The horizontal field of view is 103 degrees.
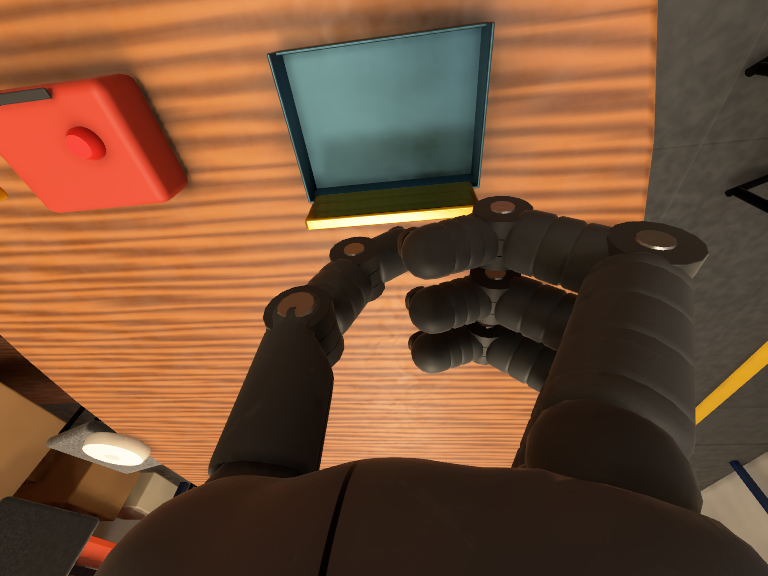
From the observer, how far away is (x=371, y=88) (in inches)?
11.43

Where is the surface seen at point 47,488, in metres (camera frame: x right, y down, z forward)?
(-2.435, 1.451, 2.233)

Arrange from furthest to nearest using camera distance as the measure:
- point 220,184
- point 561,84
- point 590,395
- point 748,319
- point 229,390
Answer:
point 748,319
point 229,390
point 220,184
point 561,84
point 590,395

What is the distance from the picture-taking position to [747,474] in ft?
8.384

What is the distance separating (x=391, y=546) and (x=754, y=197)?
160.1cm

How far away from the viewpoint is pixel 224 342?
1.810 feet

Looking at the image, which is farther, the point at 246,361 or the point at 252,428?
the point at 246,361

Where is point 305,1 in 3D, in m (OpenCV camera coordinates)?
(-0.065, -0.237, 0.255)

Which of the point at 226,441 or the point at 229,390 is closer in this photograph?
the point at 226,441

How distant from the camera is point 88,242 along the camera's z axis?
41.9 cm

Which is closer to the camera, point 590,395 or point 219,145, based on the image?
point 590,395

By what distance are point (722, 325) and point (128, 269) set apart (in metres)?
2.409

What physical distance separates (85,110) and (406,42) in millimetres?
282

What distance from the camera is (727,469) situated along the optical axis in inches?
109.26

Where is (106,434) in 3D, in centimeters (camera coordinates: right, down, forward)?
(-72.1, 38.1, 80.2)

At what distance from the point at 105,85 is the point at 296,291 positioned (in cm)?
31.3

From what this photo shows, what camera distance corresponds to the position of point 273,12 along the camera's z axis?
0.260m

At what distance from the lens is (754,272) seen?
1365 millimetres

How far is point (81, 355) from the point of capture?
1.936 feet

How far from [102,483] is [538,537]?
11.673 feet

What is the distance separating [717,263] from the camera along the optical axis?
1340 millimetres

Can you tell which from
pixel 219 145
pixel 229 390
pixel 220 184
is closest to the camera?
pixel 219 145

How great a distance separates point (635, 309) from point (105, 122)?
1.276 ft
